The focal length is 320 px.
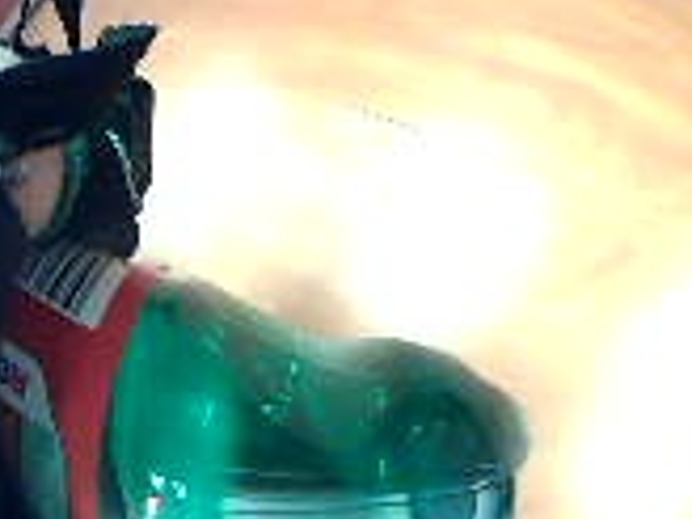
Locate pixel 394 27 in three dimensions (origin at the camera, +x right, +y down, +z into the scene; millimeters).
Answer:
(29, -214, 253)

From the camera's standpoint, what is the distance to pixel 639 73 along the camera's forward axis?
7.62 inches

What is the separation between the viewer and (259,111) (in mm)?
249

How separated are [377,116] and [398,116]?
0.051 ft

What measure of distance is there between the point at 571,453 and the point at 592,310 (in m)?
0.092

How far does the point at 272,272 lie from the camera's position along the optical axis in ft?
0.681

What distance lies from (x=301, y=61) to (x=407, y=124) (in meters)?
0.120

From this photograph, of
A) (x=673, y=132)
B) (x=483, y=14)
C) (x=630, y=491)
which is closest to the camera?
(x=630, y=491)

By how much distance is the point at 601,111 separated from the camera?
0.627 feet

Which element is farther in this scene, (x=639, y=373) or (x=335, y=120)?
(x=335, y=120)

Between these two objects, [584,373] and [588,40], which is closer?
[584,373]

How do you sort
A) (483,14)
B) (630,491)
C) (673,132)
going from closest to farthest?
(630,491)
(673,132)
(483,14)

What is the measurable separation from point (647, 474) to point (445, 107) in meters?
0.303

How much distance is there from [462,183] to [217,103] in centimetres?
21.9

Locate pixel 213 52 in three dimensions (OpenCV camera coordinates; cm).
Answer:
(-15.1, -19.8, 28.9)

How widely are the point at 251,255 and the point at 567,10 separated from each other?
40.7 cm

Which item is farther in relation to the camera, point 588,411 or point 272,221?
point 272,221

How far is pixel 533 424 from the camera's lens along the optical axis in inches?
5.86

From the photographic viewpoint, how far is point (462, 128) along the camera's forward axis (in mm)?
208

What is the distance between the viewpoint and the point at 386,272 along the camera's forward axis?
0.192 m

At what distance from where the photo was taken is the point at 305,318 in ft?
0.639

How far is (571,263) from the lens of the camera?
16.7 centimetres

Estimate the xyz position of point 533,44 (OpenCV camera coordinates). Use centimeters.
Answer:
(16.1, -20.9, 22.4)
